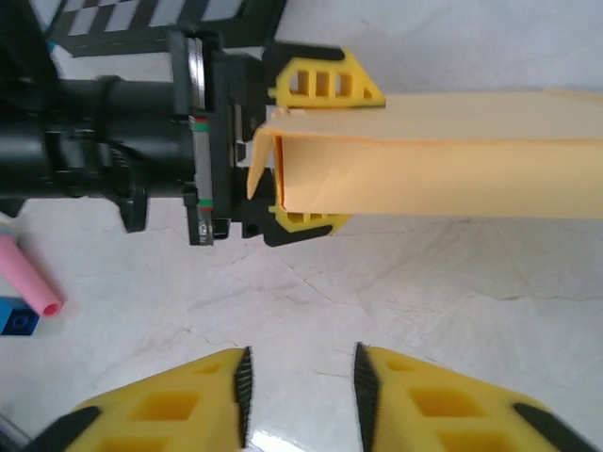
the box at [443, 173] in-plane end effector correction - Right: 5 cm, up: 3 cm
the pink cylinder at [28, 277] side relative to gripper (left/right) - Left
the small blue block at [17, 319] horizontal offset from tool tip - Left: 30 cm
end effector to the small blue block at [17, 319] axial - 24 cm
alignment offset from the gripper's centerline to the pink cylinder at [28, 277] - Left: 30 cm, down: 16 cm
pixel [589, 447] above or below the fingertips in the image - Below
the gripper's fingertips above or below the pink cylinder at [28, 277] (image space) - Below
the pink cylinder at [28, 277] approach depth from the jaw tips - 27 cm
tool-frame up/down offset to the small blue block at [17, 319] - Down: 19 cm
